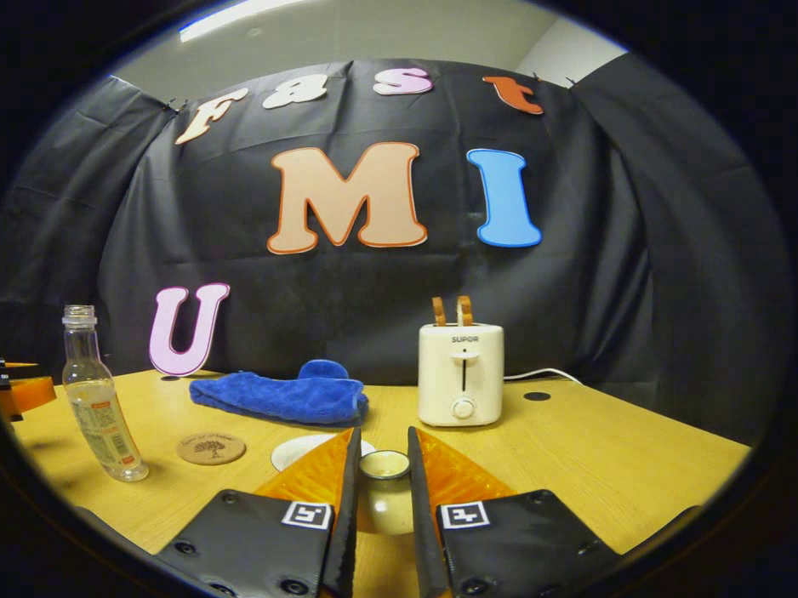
Which half of the photo should I crop off to keep the part of the round cork coaster at [211, 448], right or left?
right

If the robot shifts sideways to the camera's right, does it go toward or away from the round cork coaster at [211, 448]?
away from

